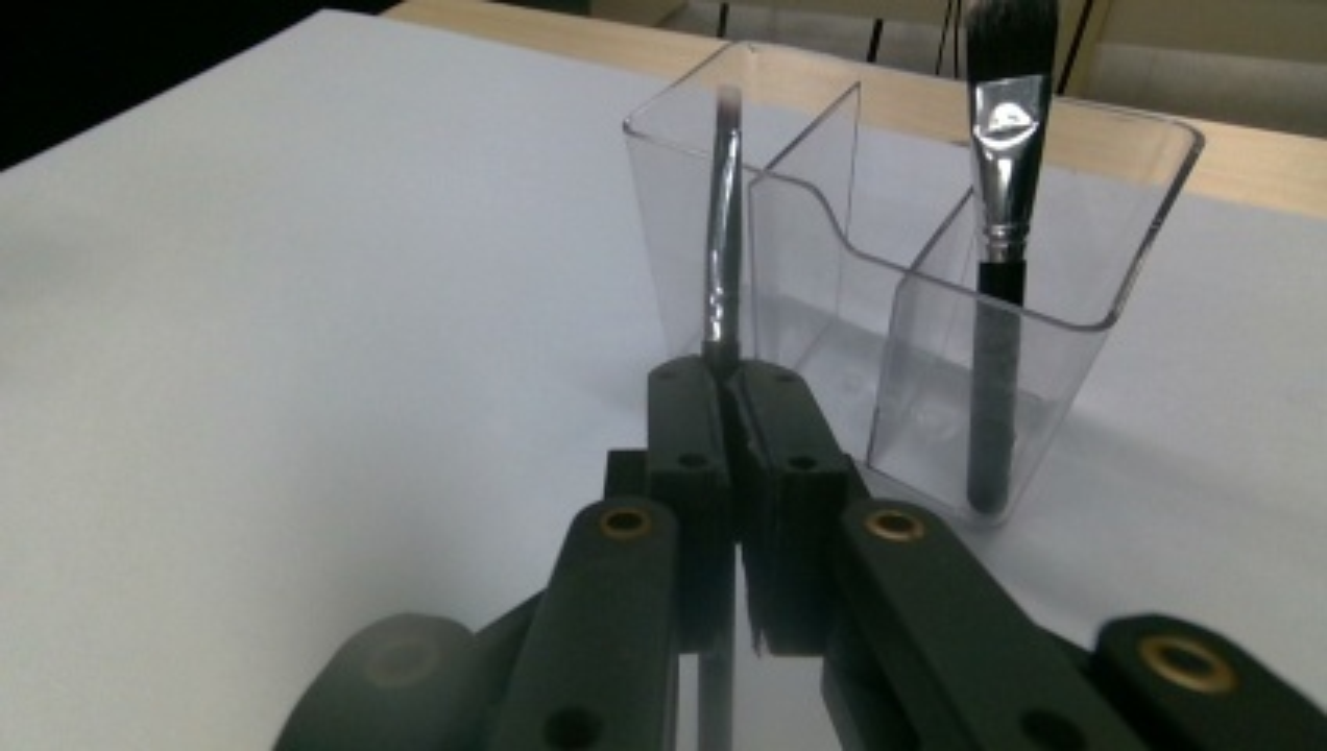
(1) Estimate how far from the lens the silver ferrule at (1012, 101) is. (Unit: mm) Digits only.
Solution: 166
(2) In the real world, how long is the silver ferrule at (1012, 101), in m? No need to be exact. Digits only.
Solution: 0.04
